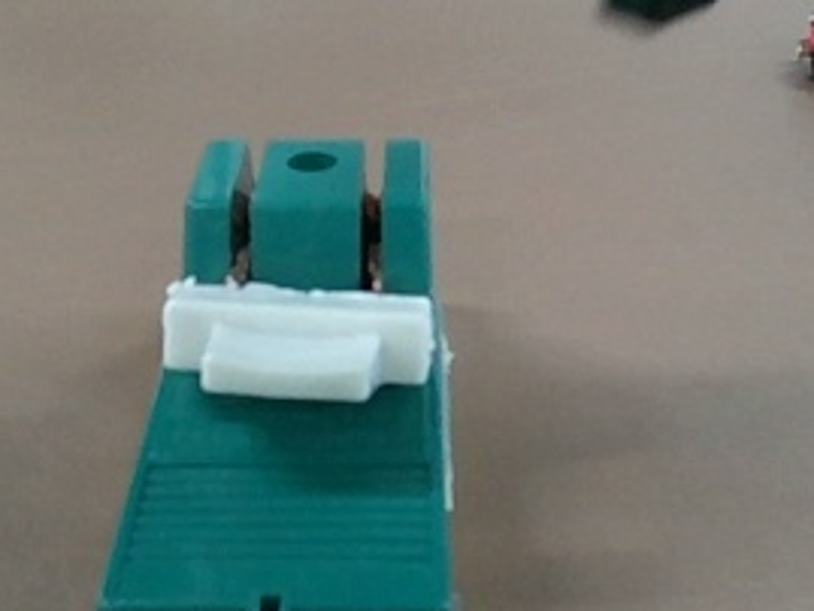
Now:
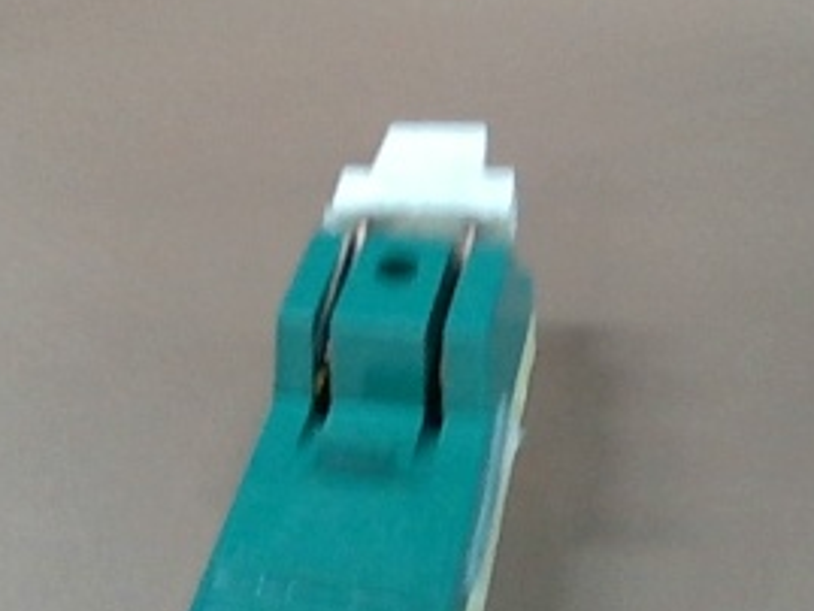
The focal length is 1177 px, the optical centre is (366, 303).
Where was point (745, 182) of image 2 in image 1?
[597, 170]
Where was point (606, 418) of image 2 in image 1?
[523, 355]
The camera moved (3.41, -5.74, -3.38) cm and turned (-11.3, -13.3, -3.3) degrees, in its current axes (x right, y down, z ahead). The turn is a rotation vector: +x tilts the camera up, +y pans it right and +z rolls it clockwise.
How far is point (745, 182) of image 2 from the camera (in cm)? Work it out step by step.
Same point in image 1: (597, 170)
Lens distortion: small
Corrected for the turn = (597, 170) rotated by (11.3, 13.3, 3.3) degrees = (934, -72)
Parallax in y = -72 - 182 = -254 px
Pixels from centre = -72 - 303 = -375 px
Depth = (focal length * move down - pixels from centre * move ahead) / parallax = (1177 * (-5.74) - (-375) * (-3.38)) / (-254) = (-6755.98 - 1267.5) / (-254) = -8023.48 / (-254) = 31.6 cm
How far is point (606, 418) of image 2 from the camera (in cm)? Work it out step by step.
Same point in image 1: (523, 355)
Lens distortion: small
Corrected for the turn = (523, 355) rotated by (11.3, 13.3, 3.3) degrees = (823, 134)
Parallax in y = 134 - 418 = -284 px
Pixels from centre = 134 - 303 = -169 px
Depth = (focal length * move down - pixels from centre * move ahead) / parallax = (1177 * (-5.74) - (-169) * (-3.38)) / (-284) = (-6755.98 - 571.22) / (-284) = -7327.2 / (-284) = 25.8 cm
